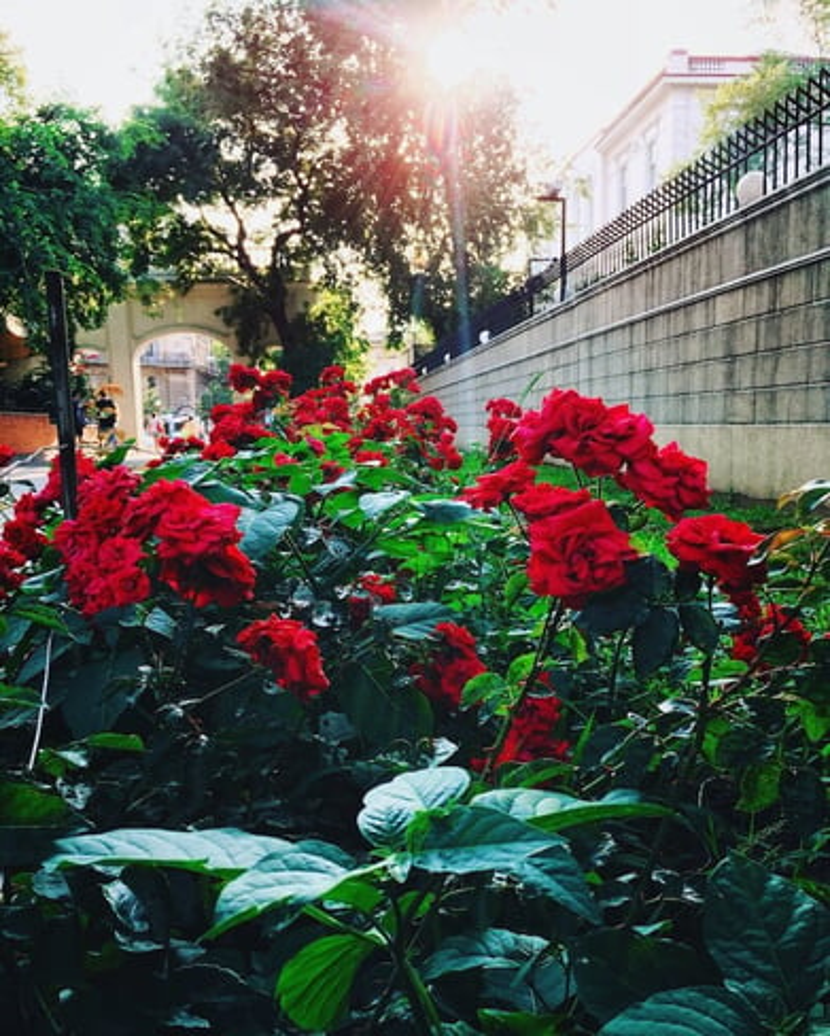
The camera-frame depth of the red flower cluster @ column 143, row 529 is 1.33 m.
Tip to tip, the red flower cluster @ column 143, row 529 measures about 0.18 m.
